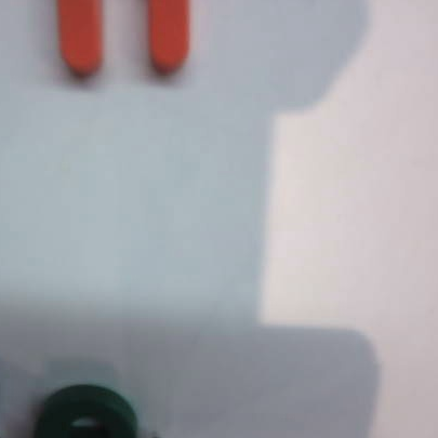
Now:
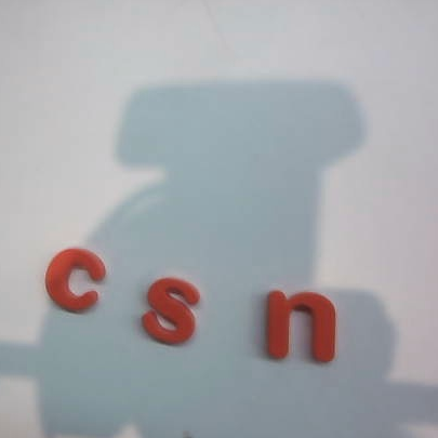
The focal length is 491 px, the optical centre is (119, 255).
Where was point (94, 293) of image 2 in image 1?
out of view
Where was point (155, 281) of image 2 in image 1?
out of view
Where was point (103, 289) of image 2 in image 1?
out of view
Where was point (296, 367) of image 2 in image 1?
[126, 92]
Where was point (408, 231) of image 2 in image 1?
out of view
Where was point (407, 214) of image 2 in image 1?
out of view
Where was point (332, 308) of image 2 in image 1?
out of view
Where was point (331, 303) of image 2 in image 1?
out of view
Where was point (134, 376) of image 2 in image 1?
out of view
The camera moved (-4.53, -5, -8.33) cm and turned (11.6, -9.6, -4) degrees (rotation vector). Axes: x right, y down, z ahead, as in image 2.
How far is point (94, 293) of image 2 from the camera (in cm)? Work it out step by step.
In image 1: out of view, so can't triangulate
Depth by eye ≈ 19.1 cm
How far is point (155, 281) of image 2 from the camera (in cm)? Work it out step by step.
In image 1: out of view, so can't triangulate
Depth by eye ≈ 18.6 cm
